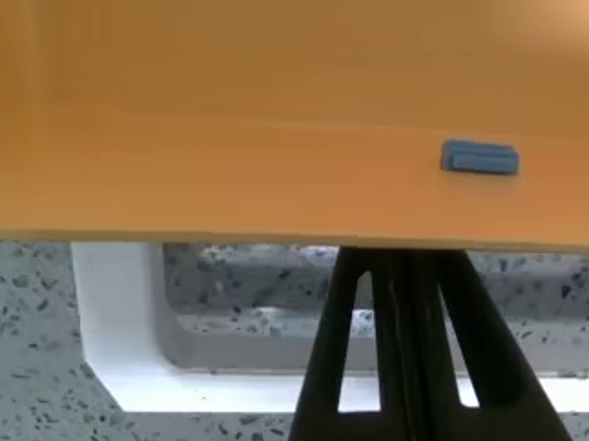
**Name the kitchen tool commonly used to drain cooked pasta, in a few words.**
a colander

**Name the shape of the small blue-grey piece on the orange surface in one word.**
rectangular

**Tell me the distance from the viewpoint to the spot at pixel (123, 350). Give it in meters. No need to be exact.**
0.13

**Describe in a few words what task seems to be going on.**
reaching under the orange panel

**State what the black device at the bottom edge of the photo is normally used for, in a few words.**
gripping and moving objects

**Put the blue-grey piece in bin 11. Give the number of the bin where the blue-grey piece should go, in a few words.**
bin 11

